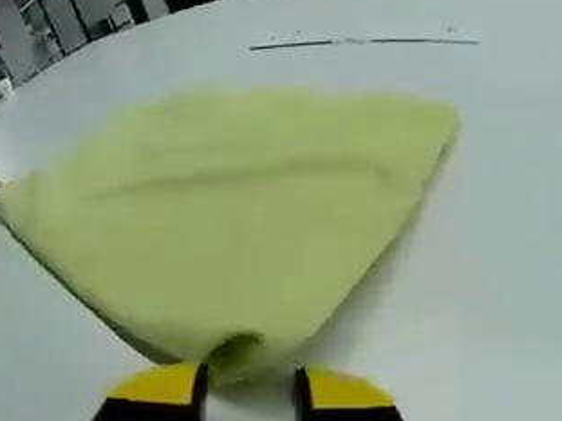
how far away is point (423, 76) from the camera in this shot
28.0 cm

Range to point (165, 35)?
83.8 cm

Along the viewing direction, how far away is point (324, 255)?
15.6 cm

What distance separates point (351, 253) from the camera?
15.3 cm

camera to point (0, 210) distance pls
30.2 cm

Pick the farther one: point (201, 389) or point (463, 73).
point (463, 73)

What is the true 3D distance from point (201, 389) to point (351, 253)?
8.3 cm

